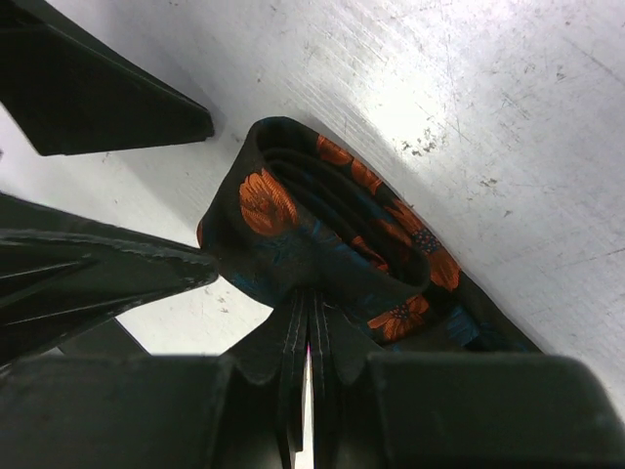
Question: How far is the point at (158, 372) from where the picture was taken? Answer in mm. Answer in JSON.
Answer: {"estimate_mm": 31}

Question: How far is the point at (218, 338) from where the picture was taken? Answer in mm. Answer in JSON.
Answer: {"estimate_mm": 247}

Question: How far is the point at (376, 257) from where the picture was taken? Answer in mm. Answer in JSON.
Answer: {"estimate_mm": 142}

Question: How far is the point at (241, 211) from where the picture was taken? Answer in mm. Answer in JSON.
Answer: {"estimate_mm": 135}

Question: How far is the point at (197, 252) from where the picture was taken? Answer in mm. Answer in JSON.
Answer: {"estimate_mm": 115}

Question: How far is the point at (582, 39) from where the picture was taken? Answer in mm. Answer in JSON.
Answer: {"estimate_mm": 102}

